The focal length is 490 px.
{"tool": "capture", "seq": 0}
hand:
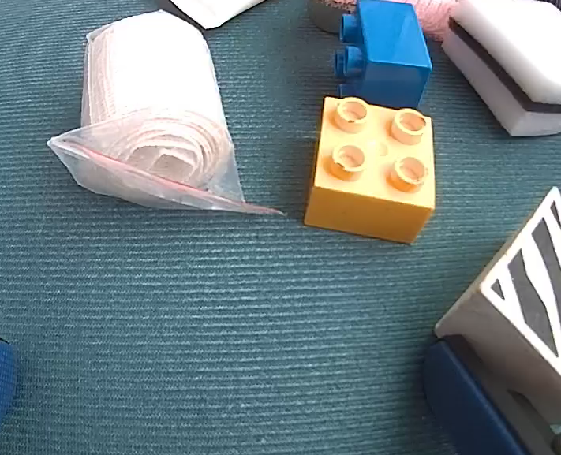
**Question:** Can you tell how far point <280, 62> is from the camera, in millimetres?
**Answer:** 162

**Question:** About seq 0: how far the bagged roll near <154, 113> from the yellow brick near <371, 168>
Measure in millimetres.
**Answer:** 55

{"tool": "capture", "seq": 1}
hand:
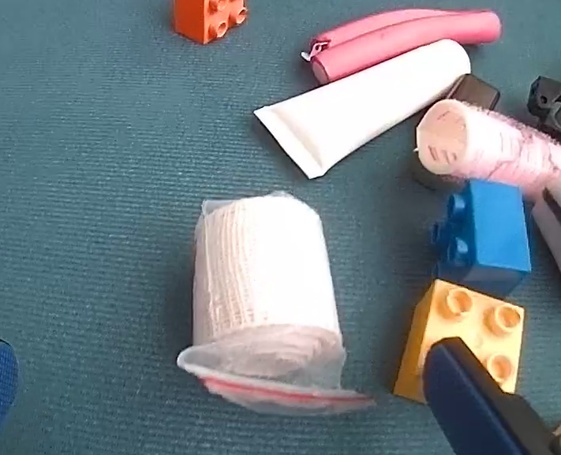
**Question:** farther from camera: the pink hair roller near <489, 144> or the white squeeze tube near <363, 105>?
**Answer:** white squeeze tube

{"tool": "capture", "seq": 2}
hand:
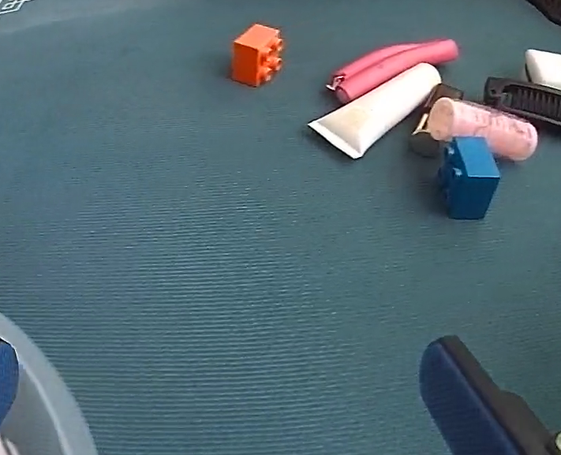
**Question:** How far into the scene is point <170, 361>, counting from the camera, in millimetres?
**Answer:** 189

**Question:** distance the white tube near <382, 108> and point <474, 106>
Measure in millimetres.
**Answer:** 57

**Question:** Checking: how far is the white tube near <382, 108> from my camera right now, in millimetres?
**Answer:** 283

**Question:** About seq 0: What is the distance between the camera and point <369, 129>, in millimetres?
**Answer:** 125

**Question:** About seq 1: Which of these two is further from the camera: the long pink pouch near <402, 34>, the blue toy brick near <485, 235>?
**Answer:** long pink pouch

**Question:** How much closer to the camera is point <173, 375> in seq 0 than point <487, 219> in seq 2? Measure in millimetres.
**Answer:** 140

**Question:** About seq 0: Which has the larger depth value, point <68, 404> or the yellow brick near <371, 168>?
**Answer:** yellow brick near <371, 168>

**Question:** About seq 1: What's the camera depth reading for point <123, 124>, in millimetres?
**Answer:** 186

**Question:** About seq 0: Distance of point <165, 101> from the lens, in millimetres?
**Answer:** 102

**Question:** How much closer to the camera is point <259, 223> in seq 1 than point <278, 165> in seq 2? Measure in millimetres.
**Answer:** 148

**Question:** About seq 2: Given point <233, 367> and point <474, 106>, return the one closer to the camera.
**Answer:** point <233, 367>

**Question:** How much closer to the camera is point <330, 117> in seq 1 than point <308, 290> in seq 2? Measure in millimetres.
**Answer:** 36

